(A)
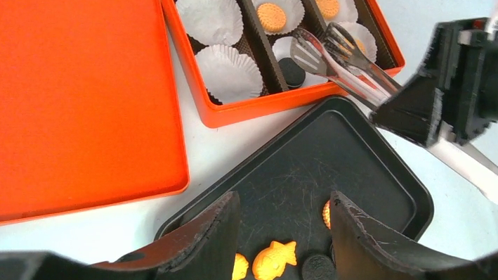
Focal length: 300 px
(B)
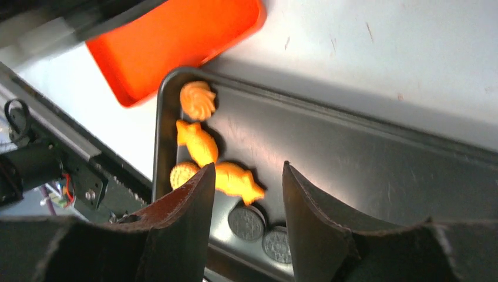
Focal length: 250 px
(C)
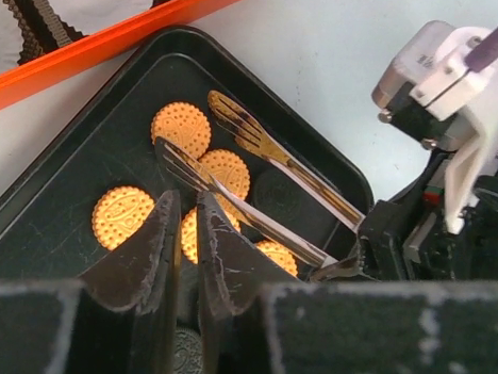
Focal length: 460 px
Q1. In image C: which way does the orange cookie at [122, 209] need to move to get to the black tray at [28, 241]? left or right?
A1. Left

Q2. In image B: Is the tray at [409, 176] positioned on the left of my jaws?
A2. No

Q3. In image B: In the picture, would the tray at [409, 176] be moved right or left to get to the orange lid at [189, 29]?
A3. Left

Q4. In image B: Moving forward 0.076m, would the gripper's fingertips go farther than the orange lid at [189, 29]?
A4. No

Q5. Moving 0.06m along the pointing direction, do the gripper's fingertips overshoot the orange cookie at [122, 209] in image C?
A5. No

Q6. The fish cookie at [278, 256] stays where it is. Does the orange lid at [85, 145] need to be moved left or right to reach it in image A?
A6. Right

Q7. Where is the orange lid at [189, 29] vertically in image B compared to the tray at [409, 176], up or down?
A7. Up

